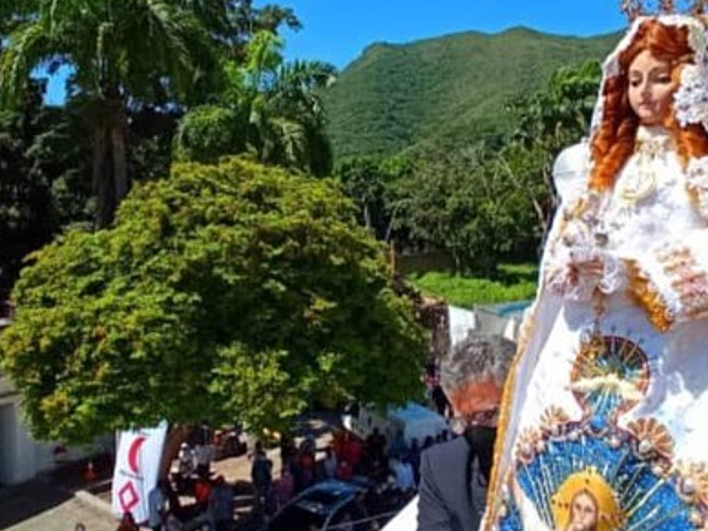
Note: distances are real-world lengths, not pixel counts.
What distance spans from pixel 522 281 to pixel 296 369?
2243 cm

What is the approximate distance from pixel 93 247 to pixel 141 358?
7.82 ft

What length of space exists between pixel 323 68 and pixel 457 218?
652 inches

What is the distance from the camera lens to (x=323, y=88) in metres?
20.2

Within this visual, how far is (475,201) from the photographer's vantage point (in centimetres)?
3409

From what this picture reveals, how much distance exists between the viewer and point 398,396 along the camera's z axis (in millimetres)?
11320

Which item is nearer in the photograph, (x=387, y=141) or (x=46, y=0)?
(x=46, y=0)

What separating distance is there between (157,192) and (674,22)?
10.5 meters

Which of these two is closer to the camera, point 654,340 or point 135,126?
point 654,340

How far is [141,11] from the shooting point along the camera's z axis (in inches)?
630

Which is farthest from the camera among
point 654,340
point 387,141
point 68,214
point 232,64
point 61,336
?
point 387,141

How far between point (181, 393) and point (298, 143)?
793 cm

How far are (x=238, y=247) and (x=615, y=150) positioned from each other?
895cm

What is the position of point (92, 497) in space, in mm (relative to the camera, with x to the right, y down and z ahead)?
(-4736, 4146, 14499)

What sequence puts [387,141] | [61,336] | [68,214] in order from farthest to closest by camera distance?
[387,141] > [68,214] > [61,336]

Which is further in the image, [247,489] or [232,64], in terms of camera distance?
[232,64]

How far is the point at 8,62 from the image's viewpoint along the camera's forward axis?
51.5 feet

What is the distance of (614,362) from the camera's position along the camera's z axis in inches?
68.0

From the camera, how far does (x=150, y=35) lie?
1597cm

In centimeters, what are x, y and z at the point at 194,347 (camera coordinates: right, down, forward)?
(-209, 105, 1037)

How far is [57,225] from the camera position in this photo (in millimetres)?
23528

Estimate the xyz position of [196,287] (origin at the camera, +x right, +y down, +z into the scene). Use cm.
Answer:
(-214, 28, 1066)

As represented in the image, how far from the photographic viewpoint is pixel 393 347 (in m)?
11.2
